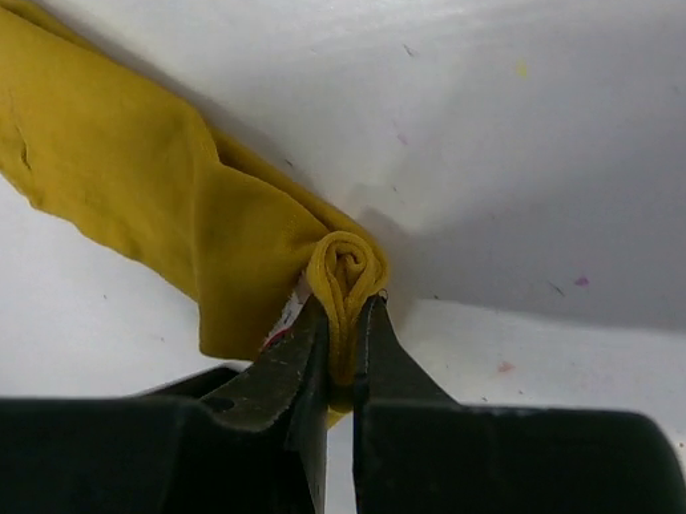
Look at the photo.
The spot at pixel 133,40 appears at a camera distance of 14 centimetres.
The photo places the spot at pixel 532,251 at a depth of 12 centimetres.
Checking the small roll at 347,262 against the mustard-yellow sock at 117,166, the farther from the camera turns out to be the mustard-yellow sock.
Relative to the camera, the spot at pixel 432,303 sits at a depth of 15 centimetres.
